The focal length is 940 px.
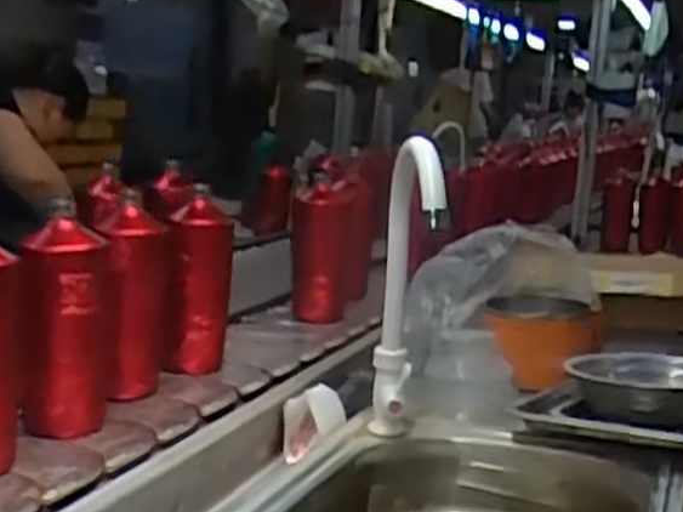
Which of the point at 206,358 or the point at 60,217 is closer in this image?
the point at 60,217

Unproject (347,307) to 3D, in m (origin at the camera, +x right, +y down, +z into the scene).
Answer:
(0.010, 0.082, 1.501)

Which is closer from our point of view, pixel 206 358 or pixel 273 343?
pixel 206 358

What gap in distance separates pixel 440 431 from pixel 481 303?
9.71 inches

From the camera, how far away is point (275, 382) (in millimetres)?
1047

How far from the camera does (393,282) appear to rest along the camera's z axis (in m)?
0.92

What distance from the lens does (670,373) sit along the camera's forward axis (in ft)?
3.48

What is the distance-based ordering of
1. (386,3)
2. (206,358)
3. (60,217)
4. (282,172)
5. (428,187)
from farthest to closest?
(386,3) > (282,172) > (206,358) > (60,217) > (428,187)

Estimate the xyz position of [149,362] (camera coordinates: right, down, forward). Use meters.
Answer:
(-0.202, 0.112, 1.011)

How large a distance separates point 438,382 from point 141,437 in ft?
1.07

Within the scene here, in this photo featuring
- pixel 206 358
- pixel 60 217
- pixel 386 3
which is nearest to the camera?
pixel 60 217

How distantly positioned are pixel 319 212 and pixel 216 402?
1.228 ft

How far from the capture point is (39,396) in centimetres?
86.3

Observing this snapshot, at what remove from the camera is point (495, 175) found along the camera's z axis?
7.076 feet

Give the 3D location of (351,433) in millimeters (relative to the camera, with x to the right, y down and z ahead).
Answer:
(11, 190, 1005)

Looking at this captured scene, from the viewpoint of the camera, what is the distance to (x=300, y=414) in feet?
3.19

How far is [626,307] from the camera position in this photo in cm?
133.8

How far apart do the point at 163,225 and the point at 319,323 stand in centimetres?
40.8

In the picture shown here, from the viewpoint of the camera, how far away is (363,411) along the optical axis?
1.02 metres

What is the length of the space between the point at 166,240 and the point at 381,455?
31.1 centimetres

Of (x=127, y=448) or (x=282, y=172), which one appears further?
(x=282, y=172)

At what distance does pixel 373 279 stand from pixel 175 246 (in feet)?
1.89

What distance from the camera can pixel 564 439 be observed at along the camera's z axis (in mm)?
933
